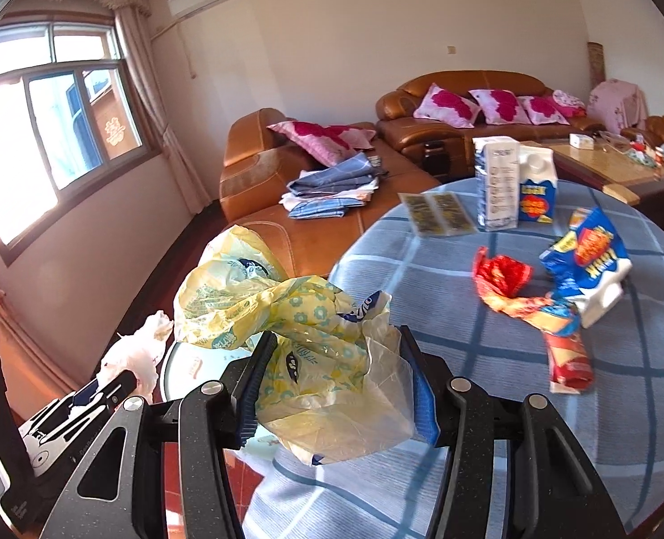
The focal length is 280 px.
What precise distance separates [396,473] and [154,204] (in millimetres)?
2411

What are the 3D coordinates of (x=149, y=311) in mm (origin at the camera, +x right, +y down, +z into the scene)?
(-1233, 286, 1564)

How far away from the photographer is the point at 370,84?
219.5 centimetres

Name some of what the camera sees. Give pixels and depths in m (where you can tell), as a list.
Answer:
- blue checked tablecloth [493, 352]: 0.212 m
- flat yellow packet [440, 213]: 0.400 m
- wooden coffee table [605, 164]
- window [54, 123]
- blue snack bag [592, 258]

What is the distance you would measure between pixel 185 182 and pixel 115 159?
818 millimetres

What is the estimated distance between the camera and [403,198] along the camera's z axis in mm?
439

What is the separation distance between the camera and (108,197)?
1.38 meters

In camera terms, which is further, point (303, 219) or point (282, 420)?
point (303, 219)

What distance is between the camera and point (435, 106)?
1.80 m

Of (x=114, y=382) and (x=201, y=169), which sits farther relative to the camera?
(x=201, y=169)

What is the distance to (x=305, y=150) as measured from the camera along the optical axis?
145.1 cm

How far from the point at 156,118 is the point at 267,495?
2.74 metres

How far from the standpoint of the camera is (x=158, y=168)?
1990 millimetres

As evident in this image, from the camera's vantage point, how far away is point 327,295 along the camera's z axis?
0.394 ft

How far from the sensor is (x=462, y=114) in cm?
174.3

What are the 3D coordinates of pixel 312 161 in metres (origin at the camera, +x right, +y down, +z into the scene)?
(-0.108, -0.598, 1.462)

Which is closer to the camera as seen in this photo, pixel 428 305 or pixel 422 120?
pixel 428 305

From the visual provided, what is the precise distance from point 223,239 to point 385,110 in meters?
2.44
